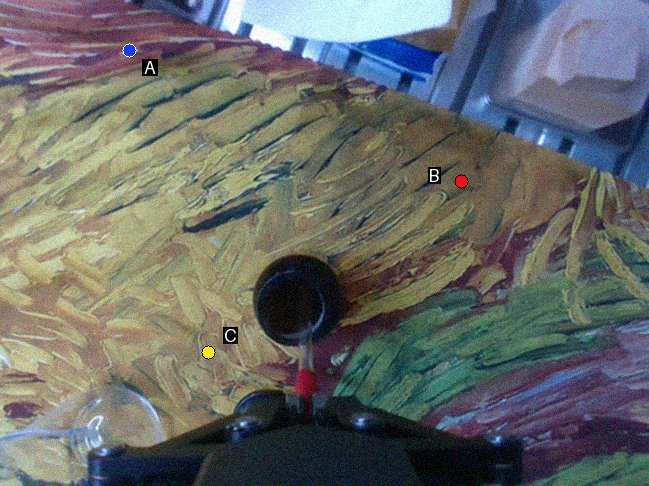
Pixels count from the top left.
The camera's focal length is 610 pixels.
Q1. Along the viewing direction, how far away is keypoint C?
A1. Maybe 435 millimetres.

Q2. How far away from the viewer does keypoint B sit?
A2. Maybe 426 millimetres.

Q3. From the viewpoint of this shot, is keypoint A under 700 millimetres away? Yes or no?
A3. Yes

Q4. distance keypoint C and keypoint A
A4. The distance is about 222 millimetres.

